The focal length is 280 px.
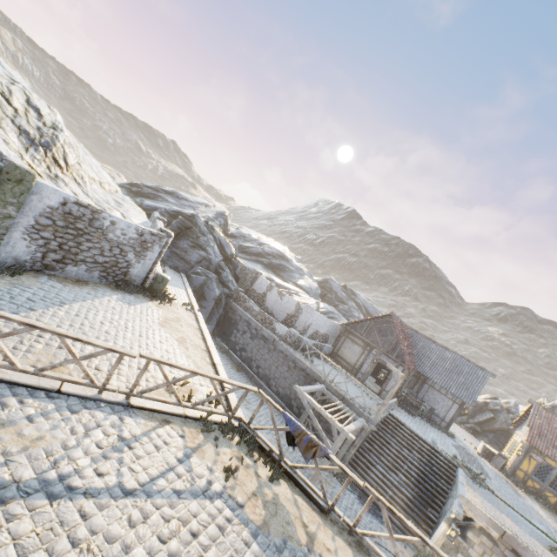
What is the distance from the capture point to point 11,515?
369 cm

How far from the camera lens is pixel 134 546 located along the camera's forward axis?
4.12 m

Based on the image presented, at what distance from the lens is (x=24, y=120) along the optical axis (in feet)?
45.8

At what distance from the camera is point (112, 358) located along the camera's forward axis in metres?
7.82

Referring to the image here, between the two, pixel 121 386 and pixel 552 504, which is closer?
pixel 121 386

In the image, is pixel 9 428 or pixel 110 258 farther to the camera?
pixel 110 258

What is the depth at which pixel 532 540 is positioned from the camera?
40.7 feet

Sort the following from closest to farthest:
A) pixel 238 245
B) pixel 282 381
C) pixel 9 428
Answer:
pixel 9 428 < pixel 282 381 < pixel 238 245

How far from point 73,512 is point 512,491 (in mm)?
24552

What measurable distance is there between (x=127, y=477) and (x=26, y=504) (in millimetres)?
1441

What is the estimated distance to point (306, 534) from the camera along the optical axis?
6.01 m

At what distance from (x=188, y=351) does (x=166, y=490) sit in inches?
229

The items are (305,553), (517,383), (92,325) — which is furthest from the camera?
(517,383)

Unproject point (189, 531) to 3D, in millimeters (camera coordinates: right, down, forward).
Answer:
(-1520, 4309, 4746)

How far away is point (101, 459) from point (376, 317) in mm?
20053

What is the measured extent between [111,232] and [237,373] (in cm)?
1220

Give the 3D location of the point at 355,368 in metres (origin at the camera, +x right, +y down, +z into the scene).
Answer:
(6.20, 7.25, 22.42)

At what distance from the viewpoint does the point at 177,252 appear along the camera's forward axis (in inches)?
889

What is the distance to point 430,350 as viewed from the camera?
25422 mm

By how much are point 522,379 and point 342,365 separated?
81372 mm

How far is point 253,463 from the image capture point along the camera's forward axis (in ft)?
23.3

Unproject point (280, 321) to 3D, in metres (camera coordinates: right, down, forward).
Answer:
(0.17, 3.34, 21.58)
